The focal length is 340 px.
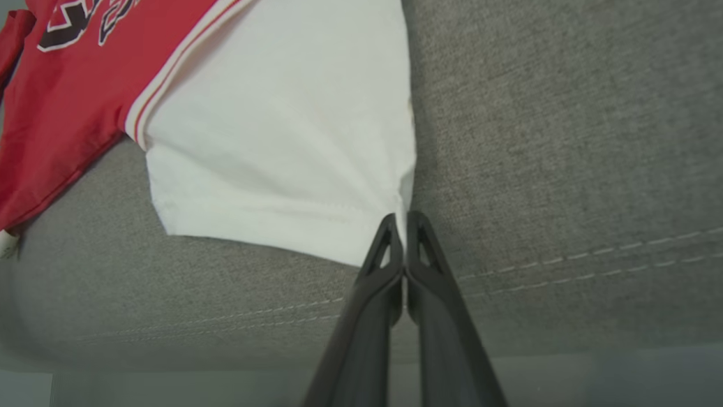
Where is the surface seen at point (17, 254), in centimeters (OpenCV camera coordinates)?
(-26.0, 3.9, 27.4)

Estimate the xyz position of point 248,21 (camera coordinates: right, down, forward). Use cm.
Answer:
(-4.5, -7.2, 13.8)

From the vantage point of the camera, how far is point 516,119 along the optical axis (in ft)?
0.301

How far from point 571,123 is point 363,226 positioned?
6.8 cm

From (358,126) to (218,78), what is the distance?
71mm

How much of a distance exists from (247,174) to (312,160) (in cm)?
3.3

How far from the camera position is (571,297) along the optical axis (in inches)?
3.62

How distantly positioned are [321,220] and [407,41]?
0.067m

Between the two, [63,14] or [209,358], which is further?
[63,14]

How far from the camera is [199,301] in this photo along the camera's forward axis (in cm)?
16.8

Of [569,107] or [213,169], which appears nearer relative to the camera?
[569,107]

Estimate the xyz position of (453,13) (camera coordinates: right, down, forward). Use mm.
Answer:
(28, -57, 100)

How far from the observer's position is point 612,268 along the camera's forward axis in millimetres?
85

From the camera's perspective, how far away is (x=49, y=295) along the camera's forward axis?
9.65 inches

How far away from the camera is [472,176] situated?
9.9 cm

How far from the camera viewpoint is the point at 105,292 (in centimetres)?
20.6

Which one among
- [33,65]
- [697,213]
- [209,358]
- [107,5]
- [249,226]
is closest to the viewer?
[697,213]

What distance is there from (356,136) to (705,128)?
0.092 m

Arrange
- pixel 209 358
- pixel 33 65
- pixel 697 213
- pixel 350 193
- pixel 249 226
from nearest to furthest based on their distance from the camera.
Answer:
pixel 697 213 → pixel 350 193 → pixel 249 226 → pixel 209 358 → pixel 33 65

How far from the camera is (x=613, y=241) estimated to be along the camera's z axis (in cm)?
8.3

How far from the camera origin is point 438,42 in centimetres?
10.3

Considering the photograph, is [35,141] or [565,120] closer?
[565,120]
